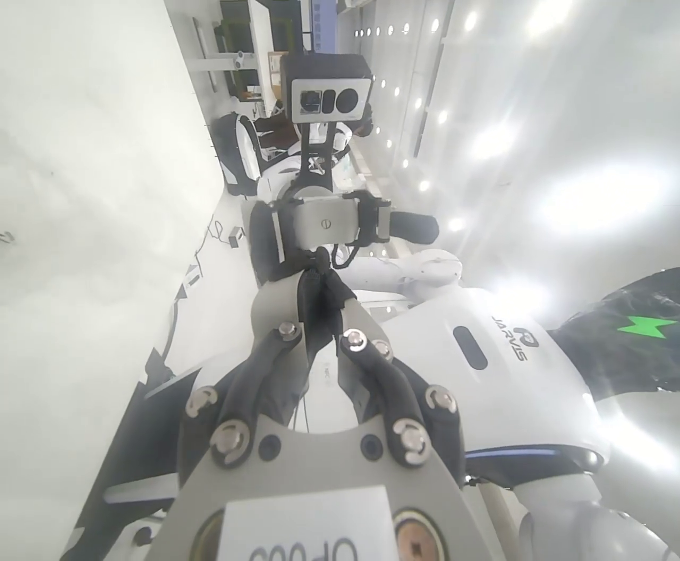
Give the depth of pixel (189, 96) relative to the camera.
Pixel (189, 96) lies at roughly 20.4 in from the camera.
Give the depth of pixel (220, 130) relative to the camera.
Pixel (220, 130) lies at roughly 82.8 in from the camera.
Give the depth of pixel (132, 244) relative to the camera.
Pixel (132, 244) lies at roughly 13.1 in from the camera.
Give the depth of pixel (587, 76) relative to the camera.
Pixel (587, 76) lies at roughly 112.3 in from the camera.
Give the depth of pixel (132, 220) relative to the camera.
Pixel (132, 220) lies at roughly 13.2 in from the camera.
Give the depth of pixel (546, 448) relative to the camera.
Pixel (546, 448) lies at roughly 11.6 in from the camera.
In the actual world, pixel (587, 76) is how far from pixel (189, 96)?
The real-world distance between pixel (587, 76) and pixel (189, 96) is approximately 182.5 in.
